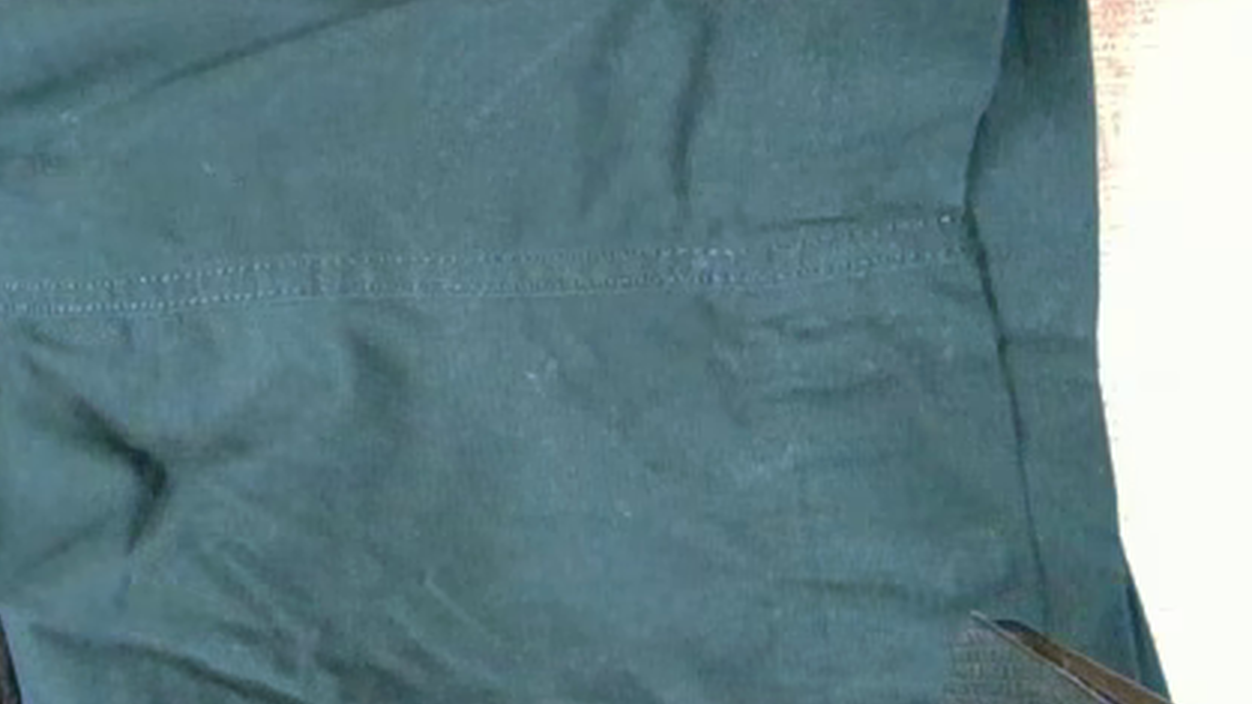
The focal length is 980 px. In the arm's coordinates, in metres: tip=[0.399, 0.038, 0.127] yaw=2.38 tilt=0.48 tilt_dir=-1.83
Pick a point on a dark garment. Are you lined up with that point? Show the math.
Dark garment: at (369, 289)
Where the gripper would land: (647, 450)
Gap right in the image ≈ -0.071 m
Gap up in the image ≈ 0.038 m
Image right, in the arm's axes = (cos(yaw), sin(yaw)) = (cos(2.38), sin(2.38)) = (-0.724, 0.690)
Image up, in the arm's axes = (-sin(yaw), cos(yaw)) = (-0.690, -0.724)
Move = gap right × image right + gap up × image up = -0.071 × (-0.724, 0.690) + 0.038 × (-0.690, -0.724) = (0.025, -0.077) m
New position = tip + move = (0.399, 0.038) + (0.025, -0.077) = (0.424, -0.039) m
Length of the move = √(0.025² + (-0.077)²) = 0.081 m
Lined up (within 0.02 m)? 0.081 ≥ 0.02, so no
